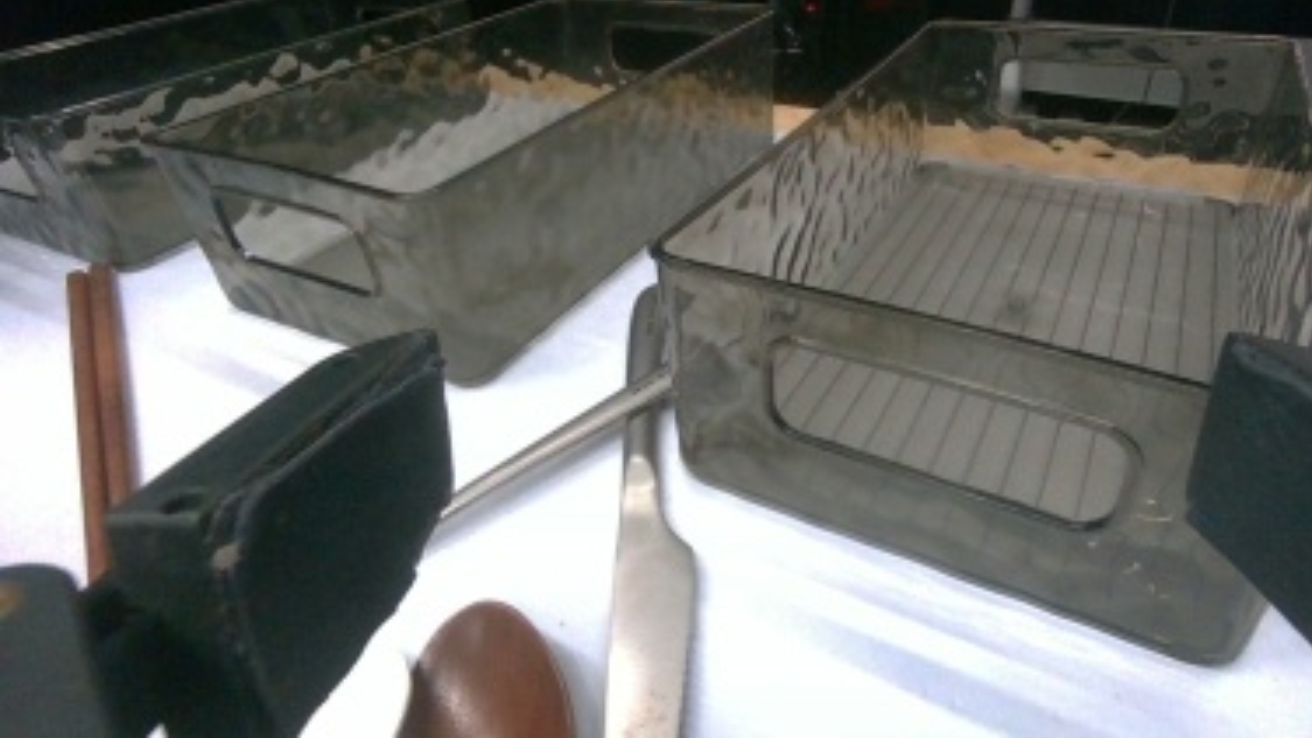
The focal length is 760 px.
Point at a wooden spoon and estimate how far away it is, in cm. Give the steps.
Position in the image: (488, 676)
Edges: (414, 669), (558, 669)
Size in pixels = 558 - 414 = 144 px
True size: about 3.1 cm
Depth = focal length * true size / size in pixels = 760 * 3.1 / 144 = 16.4 cm
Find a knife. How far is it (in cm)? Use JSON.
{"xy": [645, 641], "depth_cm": 18.2}
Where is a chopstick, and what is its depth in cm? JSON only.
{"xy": [99, 379], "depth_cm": 28.1}
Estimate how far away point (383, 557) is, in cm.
7.3
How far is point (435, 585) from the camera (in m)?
0.204
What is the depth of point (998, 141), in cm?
39.5
